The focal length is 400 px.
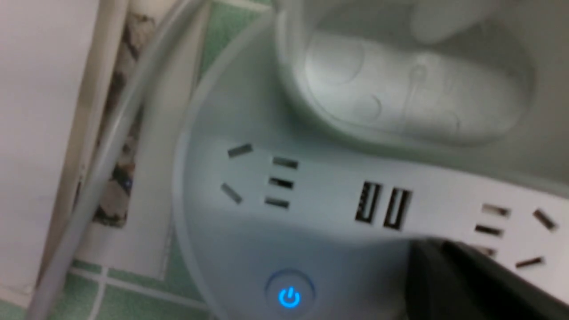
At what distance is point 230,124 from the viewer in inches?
4.75

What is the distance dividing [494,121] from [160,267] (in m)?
0.130

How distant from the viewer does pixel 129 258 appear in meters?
0.159

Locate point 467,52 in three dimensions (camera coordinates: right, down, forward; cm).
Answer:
(5.0, -3.3, 11.5)

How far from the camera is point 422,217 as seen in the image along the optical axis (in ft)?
0.396

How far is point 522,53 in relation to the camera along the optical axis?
0.114 metres

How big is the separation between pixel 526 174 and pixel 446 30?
0.155 ft

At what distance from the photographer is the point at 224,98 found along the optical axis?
120 mm

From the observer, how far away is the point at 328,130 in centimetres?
11.8

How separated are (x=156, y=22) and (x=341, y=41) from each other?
0.217 ft

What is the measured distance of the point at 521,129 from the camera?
11.6 cm

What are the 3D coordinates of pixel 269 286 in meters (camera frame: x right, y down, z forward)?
(-0.007, 0.037, 0.127)

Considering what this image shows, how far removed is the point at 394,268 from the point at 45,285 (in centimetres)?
11.0

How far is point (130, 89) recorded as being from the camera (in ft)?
0.418

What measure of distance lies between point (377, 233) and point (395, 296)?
0.070ft

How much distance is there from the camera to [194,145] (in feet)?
0.405

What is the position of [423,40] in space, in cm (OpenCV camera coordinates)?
(3.7, -3.6, 11.5)

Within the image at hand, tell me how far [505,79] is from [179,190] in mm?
103
